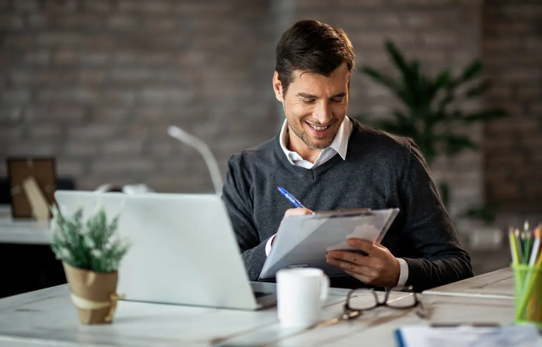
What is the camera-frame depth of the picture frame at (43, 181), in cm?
411.4
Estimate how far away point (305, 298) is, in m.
2.186
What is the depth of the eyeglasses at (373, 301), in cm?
233.0
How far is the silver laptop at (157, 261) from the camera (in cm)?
230.2
